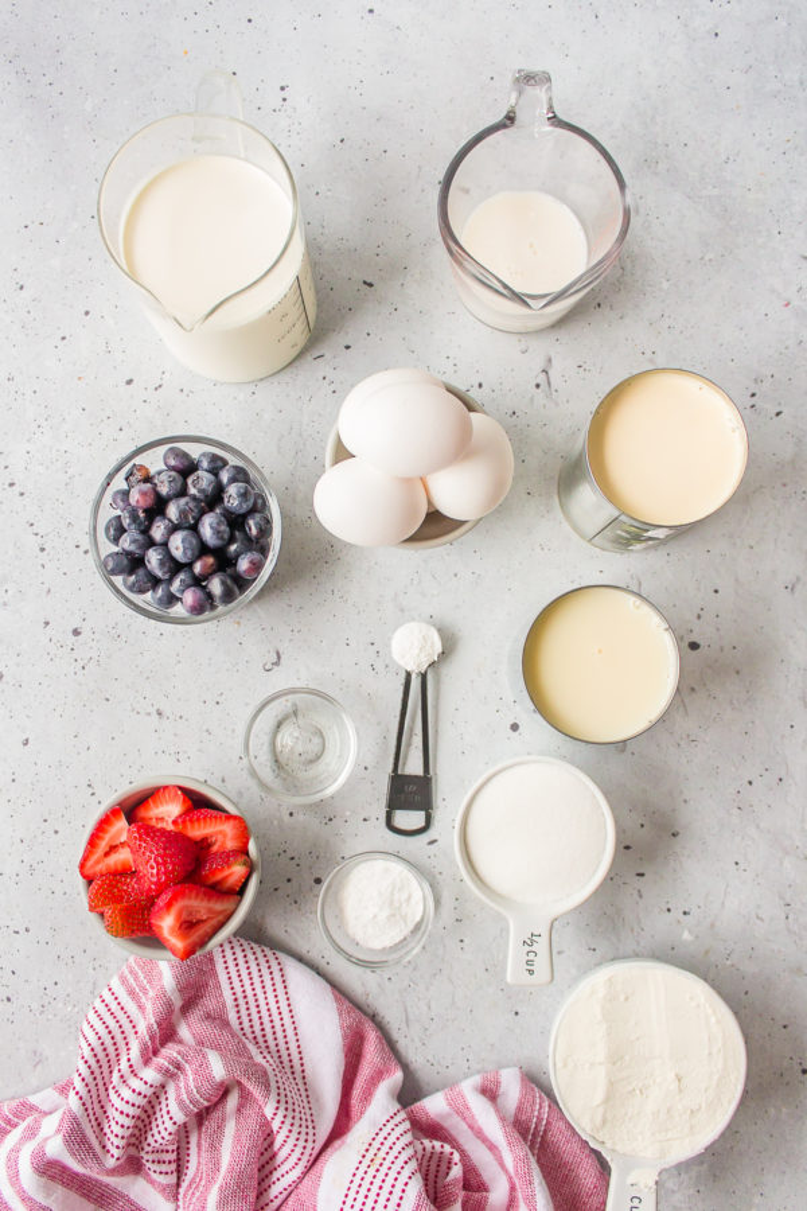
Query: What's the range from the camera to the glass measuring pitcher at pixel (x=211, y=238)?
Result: 56.6 cm
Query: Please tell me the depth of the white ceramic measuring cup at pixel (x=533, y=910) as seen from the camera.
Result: 59.9 cm
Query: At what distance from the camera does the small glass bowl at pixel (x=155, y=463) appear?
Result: 61.4 cm
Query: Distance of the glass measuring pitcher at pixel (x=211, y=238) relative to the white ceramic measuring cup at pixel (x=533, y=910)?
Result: 36.1 cm
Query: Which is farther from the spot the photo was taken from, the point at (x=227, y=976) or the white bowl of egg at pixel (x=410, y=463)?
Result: the point at (x=227, y=976)
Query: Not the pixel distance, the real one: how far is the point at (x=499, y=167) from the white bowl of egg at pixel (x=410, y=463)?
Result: 18.9 cm
